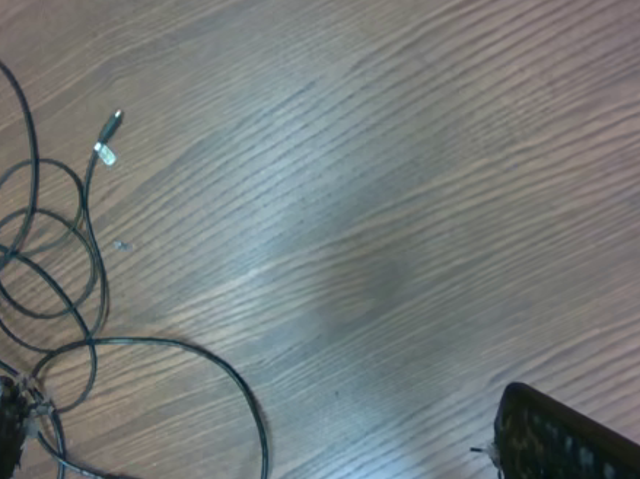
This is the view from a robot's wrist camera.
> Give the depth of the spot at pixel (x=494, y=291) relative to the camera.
It's roughly 40.5 centimeters from the lens.
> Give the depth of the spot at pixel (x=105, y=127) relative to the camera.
It's roughly 39.4 centimeters from the lens.
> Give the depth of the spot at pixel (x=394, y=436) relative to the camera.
It's roughly 41.0 centimeters from the lens.
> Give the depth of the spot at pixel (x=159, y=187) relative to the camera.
It's roughly 39.8 centimeters from the lens.
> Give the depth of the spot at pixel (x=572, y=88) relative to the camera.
It's roughly 39.8 centimeters from the lens.
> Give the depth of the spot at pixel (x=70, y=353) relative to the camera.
It's roughly 40.4 centimeters from the lens.
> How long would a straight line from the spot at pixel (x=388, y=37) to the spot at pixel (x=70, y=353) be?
Close to 38.9 centimeters.
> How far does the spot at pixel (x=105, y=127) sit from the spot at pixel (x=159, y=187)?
The distance is about 7.1 centimeters.
